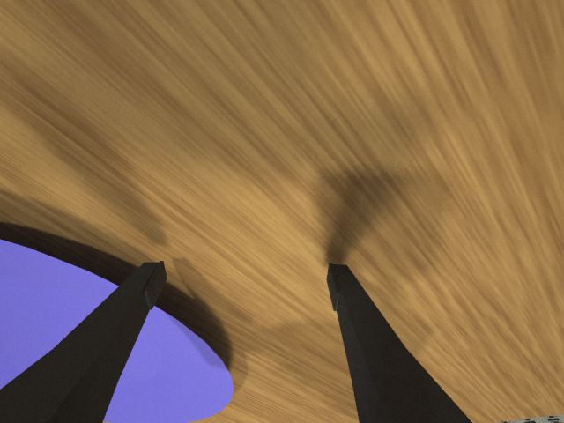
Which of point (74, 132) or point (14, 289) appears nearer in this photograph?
point (74, 132)

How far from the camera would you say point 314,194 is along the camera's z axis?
0.106 meters

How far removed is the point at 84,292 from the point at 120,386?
15.2 cm

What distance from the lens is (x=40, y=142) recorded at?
4.02 inches

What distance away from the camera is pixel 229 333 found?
0.179 metres

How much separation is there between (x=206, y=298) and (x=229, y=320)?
2.4cm

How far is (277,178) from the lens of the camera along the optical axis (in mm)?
103

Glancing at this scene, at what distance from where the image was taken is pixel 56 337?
0.194 m

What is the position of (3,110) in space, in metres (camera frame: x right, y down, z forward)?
(-0.096, -0.035, 0.095)

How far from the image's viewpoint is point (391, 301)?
0.144 meters

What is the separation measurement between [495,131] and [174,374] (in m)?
0.243

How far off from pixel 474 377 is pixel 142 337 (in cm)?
22.5

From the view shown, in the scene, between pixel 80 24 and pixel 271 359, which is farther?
pixel 271 359

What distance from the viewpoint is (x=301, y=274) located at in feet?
0.448

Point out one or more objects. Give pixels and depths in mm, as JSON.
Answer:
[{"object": "plate", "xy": [157, 360], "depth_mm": 205}]

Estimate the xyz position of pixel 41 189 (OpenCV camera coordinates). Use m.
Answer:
(-0.101, -0.009, 0.116)

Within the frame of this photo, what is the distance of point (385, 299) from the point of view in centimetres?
14.3

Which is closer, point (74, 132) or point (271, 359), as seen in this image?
point (74, 132)
